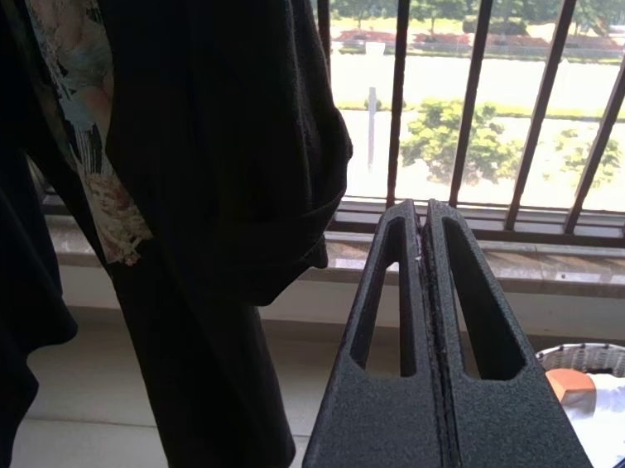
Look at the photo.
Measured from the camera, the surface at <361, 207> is 1226 millimetres away.
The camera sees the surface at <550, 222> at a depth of 1142 millimetres.
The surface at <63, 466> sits 1220 millimetres from the camera.
